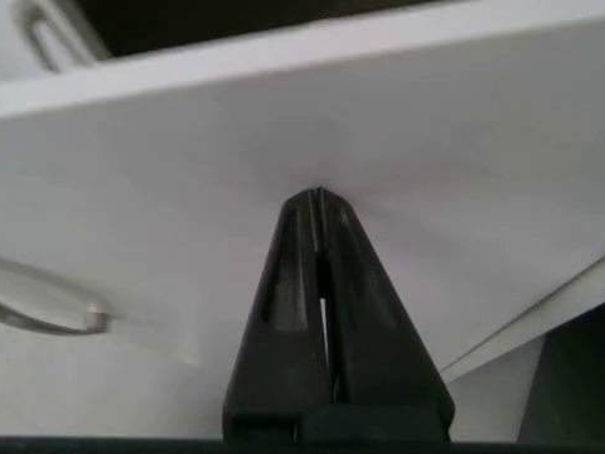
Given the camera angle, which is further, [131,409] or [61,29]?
[131,409]

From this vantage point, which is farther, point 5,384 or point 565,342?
point 5,384

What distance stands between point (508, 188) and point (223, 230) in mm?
99

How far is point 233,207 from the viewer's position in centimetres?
14.2

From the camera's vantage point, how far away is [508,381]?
83.3cm

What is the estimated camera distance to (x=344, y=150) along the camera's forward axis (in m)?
0.117

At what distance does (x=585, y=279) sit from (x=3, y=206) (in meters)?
0.253

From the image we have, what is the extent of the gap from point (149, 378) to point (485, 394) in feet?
2.400

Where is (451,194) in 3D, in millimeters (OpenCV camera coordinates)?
(49, -11, 138)

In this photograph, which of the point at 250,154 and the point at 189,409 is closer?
the point at 250,154

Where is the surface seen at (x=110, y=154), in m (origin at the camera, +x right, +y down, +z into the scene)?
(-0.055, -0.021, 0.115)

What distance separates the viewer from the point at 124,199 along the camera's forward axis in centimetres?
13.5

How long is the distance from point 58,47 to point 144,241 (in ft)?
0.491

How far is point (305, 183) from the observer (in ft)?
0.423

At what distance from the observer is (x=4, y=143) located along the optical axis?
108 millimetres

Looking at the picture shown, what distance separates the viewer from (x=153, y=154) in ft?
0.379

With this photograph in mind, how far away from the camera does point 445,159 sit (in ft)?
0.396
